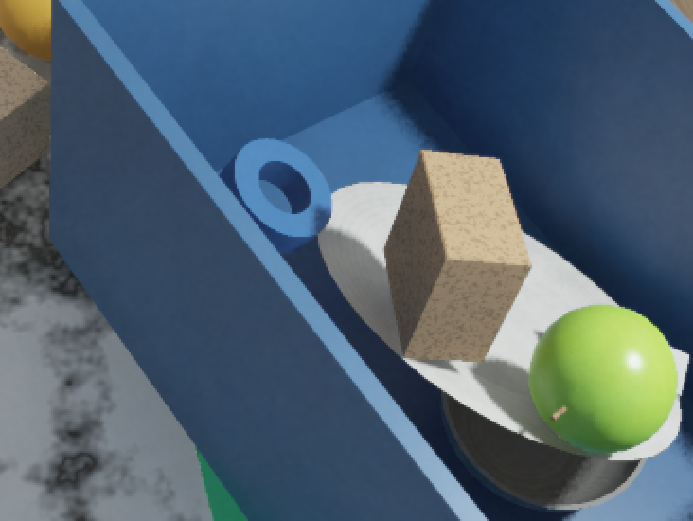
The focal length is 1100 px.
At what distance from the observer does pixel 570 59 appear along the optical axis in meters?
0.676

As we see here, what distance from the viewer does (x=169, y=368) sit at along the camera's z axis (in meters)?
0.619

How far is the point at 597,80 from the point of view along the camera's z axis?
0.666 meters

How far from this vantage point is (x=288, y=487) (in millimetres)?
555

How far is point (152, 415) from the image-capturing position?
0.650 meters

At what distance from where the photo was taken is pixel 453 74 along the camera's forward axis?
2.545 feet

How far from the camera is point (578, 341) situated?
502mm

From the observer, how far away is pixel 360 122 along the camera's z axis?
0.791 meters

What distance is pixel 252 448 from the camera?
0.570m
